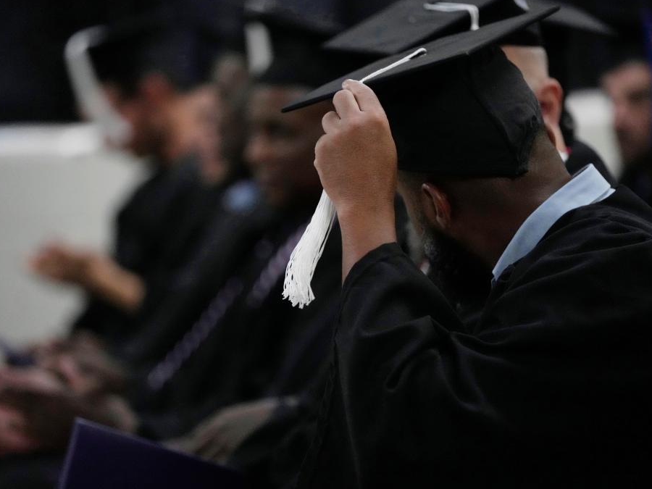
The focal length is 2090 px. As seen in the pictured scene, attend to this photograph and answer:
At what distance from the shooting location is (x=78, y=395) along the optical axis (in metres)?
5.22

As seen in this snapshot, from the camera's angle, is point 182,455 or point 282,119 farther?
point 282,119

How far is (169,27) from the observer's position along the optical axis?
33.3 feet

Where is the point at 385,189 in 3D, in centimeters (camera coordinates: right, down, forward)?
(8, -7, 273)

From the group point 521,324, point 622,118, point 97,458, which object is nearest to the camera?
point 521,324

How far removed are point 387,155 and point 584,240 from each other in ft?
0.95

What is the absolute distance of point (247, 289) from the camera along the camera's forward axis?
644 cm

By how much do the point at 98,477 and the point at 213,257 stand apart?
3722 mm

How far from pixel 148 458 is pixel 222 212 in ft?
14.8

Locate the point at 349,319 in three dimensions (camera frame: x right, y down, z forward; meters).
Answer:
(0.03, 0.10, 2.67)

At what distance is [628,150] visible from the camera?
6.98 m

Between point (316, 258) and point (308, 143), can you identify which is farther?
point (308, 143)

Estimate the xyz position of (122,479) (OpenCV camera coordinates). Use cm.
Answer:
(-35, 41, 362)

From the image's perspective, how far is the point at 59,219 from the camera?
13097 millimetres

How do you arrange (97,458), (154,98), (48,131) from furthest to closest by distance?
(48,131) > (154,98) > (97,458)

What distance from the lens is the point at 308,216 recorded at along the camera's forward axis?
5.95m

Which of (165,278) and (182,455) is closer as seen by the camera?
(182,455)

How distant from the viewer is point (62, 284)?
910 centimetres

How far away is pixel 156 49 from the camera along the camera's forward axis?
33.2 feet

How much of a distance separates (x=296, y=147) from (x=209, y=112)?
273 centimetres

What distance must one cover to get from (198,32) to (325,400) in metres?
8.35

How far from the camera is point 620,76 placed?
719cm

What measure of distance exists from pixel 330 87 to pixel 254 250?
3.93m
